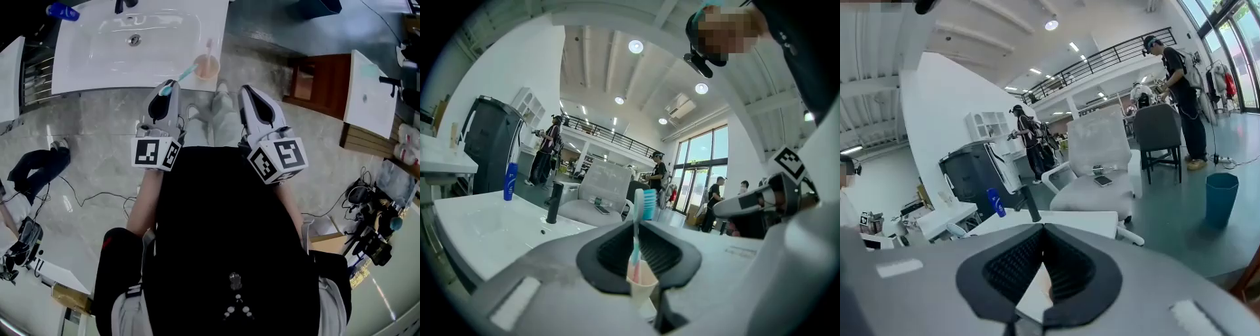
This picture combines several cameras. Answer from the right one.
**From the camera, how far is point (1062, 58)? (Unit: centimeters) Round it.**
583

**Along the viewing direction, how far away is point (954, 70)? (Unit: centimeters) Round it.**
228

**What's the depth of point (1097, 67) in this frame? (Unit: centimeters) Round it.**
443

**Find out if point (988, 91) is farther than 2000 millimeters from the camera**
yes

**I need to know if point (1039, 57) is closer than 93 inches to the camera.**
no

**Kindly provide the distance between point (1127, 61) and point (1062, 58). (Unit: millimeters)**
3557

